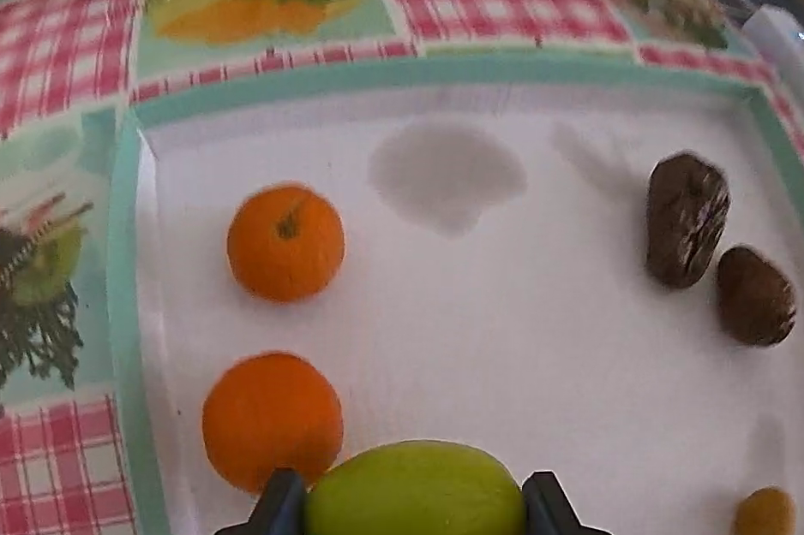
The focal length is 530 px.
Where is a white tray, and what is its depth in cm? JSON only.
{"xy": [515, 329], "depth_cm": 17.7}
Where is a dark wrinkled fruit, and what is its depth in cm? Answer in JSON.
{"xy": [687, 197], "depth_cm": 17.3}
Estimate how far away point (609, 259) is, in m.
0.191
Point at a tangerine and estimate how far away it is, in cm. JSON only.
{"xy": [272, 413], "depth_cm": 12.8}
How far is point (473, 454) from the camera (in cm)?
11.0
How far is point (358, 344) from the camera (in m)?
0.167
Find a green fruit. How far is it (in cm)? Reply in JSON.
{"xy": [420, 522], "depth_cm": 9.8}
